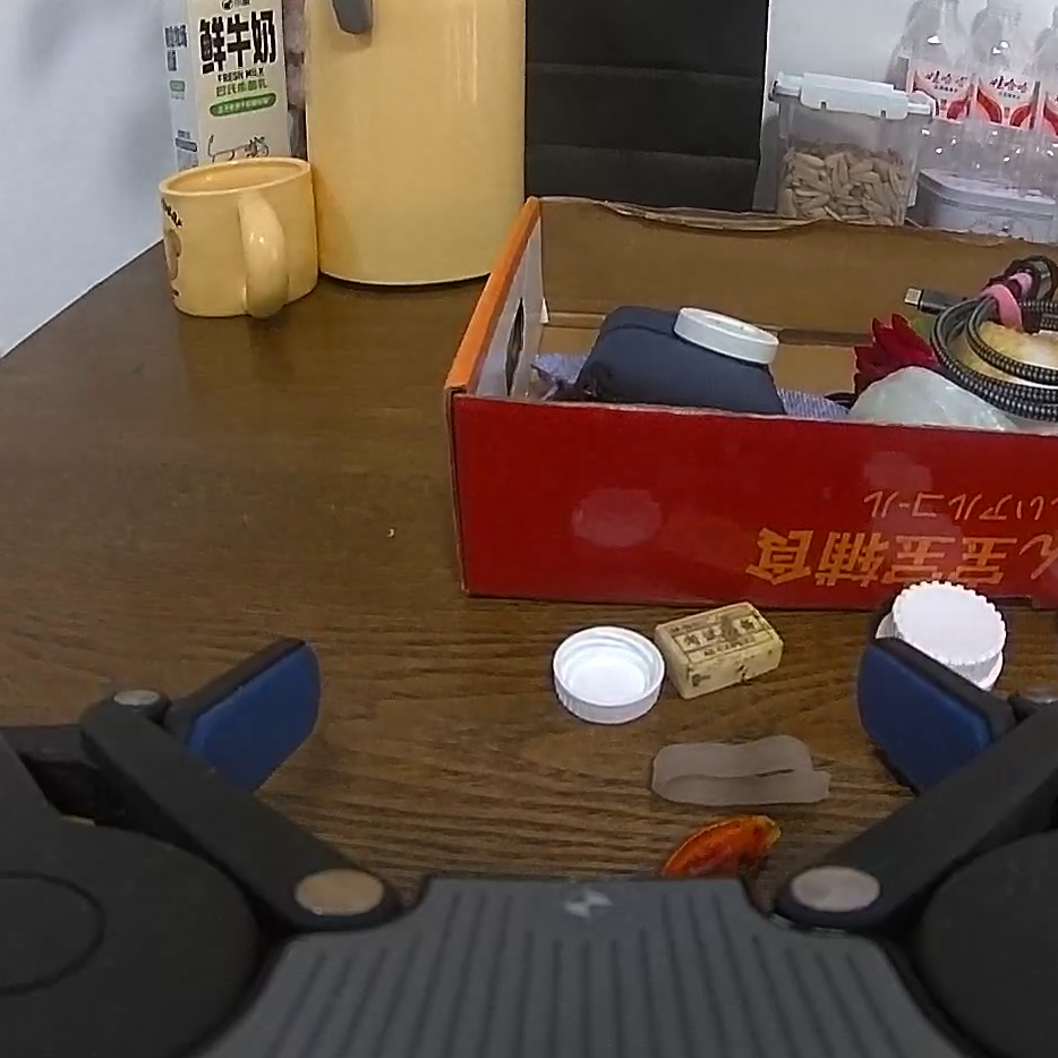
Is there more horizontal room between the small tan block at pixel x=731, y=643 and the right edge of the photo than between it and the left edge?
no

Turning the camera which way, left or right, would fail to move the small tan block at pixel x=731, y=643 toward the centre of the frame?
left

